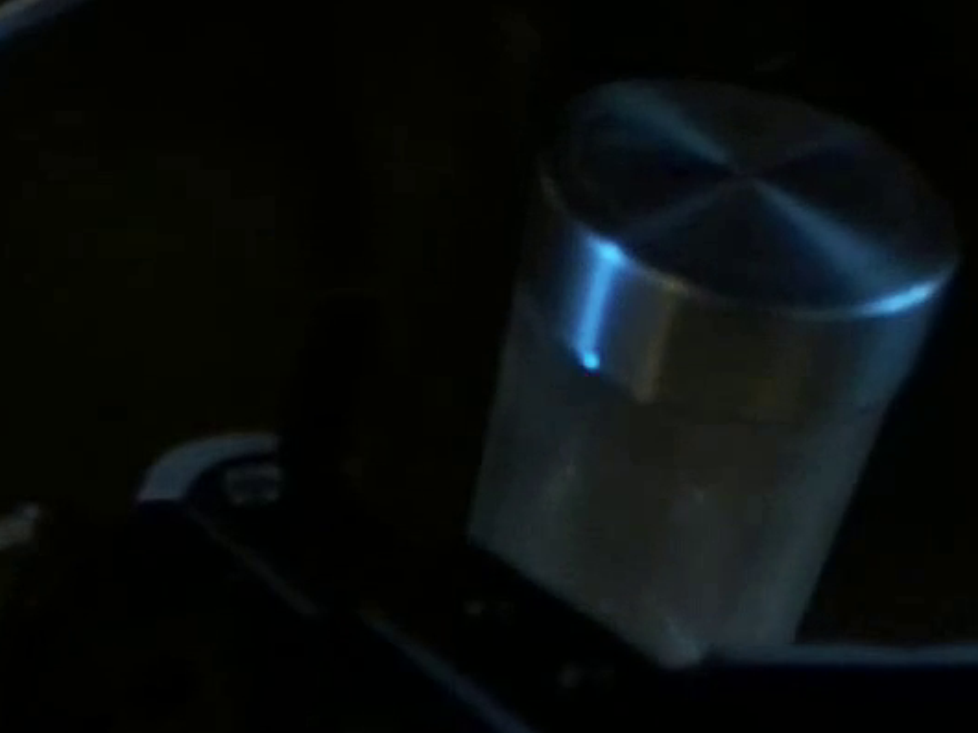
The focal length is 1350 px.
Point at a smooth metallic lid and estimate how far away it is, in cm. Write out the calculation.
Position in the image: (740, 266)
Opposite edges: (535, 218), (945, 286)
Apparent size = sqrt((945 - 535)**2 + (286 - 218)**2) = 416 px
Real size ~ 4.0 cm
Distance = focal length * real size / apparent size = 1350 * 4.0 / 416 = 13.0 cm
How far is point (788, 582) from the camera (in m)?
0.154
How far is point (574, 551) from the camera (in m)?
0.150
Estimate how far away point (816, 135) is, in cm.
14.8
